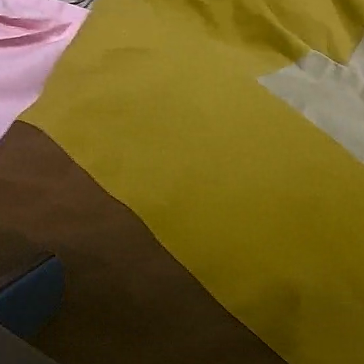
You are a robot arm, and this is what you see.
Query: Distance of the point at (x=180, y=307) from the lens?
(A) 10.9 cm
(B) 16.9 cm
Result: B
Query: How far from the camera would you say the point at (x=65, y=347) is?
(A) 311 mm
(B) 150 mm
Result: B
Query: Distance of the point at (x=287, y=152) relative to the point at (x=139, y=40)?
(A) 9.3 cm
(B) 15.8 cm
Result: A
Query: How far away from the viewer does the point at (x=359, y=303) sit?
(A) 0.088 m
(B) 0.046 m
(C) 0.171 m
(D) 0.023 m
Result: C
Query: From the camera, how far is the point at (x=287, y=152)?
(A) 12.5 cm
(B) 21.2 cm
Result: B
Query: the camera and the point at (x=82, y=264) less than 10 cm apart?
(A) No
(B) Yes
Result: A
